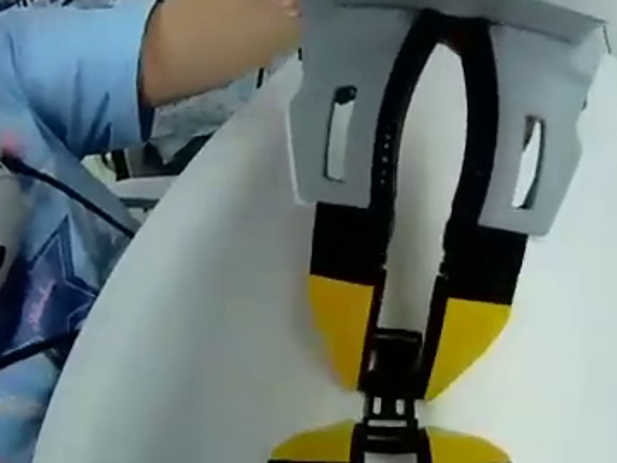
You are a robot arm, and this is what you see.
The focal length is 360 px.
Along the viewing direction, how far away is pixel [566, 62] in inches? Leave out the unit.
2.9
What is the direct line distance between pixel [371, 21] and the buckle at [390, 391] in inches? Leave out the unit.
5.1
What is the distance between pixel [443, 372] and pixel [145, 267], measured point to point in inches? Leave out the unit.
6.7
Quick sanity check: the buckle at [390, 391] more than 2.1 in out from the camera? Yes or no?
yes
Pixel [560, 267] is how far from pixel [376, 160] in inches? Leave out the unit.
5.1
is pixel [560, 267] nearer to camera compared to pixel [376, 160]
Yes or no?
no
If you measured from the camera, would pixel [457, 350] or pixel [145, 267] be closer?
pixel [457, 350]
